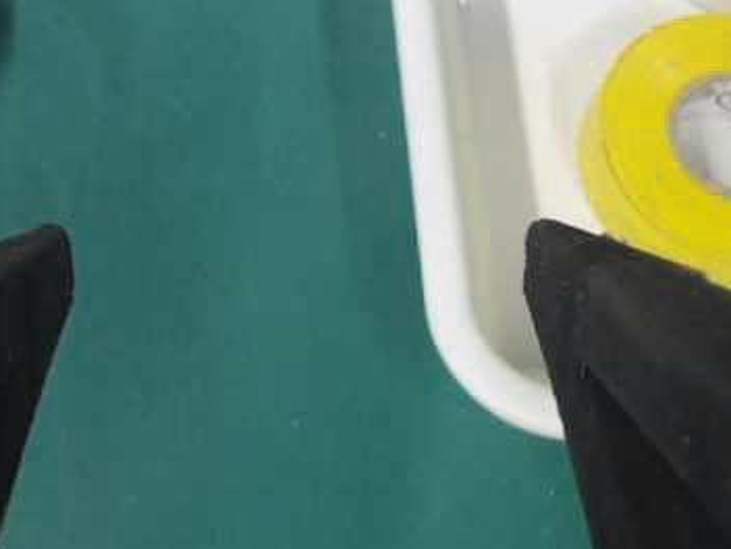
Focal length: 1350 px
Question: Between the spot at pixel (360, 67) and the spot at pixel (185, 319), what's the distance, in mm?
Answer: That's roughly 86 mm.

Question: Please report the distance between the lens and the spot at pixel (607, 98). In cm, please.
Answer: About 34.6 cm.

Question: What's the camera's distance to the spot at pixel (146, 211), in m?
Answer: Depth: 0.338 m.

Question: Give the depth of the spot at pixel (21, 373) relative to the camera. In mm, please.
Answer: Roughly 138 mm from the viewpoint.

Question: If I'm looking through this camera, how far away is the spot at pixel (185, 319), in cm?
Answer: Its depth is about 32.9 cm.

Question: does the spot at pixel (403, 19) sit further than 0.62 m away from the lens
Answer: No

